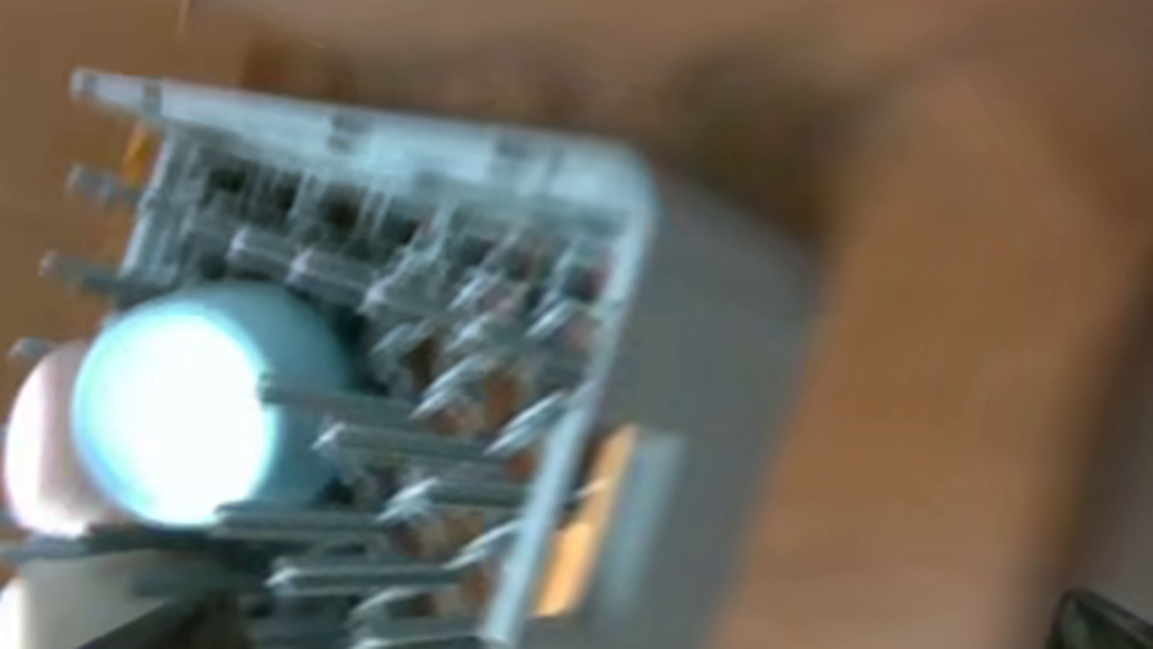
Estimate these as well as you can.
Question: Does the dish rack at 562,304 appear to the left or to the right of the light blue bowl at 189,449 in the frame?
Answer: Right.

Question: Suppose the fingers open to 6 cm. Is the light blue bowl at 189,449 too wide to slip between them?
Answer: Yes.

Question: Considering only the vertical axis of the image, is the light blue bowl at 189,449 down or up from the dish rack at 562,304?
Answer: Down.

